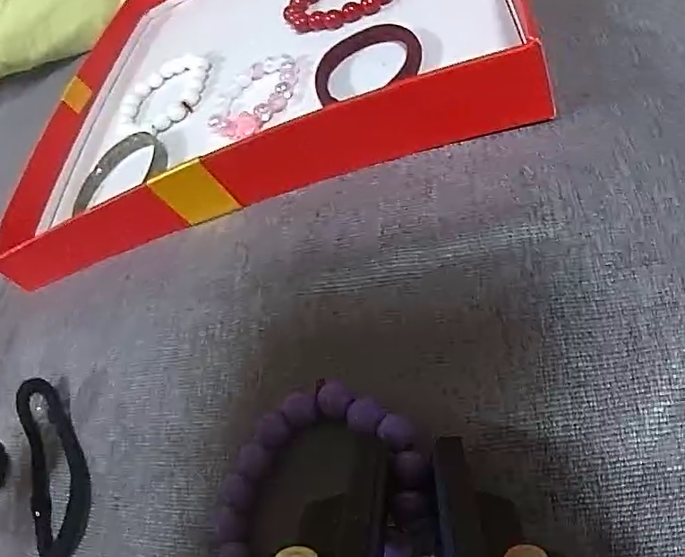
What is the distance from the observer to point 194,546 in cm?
13.6

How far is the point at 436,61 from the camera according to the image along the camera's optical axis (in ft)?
0.651

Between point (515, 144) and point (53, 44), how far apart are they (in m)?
0.433

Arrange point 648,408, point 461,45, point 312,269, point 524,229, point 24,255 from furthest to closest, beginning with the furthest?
point 24,255 → point 461,45 → point 312,269 → point 524,229 → point 648,408

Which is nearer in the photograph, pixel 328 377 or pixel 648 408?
pixel 648 408

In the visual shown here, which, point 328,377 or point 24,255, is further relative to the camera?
point 24,255

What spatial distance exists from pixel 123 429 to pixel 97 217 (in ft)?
0.284

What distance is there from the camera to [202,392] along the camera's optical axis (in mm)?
163

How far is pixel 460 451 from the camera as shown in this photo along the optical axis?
108 mm

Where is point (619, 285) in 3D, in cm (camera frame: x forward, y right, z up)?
(12.6, 6.9, -0.1)

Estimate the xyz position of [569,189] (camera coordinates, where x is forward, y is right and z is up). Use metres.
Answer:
(0.149, 0.065, 0.027)

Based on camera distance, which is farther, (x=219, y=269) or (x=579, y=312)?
(x=219, y=269)

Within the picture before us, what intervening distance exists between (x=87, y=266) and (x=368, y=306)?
15.0 cm

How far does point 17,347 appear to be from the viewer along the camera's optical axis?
0.232 m

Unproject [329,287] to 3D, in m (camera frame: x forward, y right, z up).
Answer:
(0.165, -0.004, -0.003)

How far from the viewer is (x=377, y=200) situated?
0.176 m

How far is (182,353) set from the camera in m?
0.176

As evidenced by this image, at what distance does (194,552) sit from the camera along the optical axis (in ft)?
0.442

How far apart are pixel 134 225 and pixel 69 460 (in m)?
0.095

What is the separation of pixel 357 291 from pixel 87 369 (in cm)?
11.4

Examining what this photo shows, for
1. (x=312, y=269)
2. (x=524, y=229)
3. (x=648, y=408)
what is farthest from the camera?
(x=312, y=269)

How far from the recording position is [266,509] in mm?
133
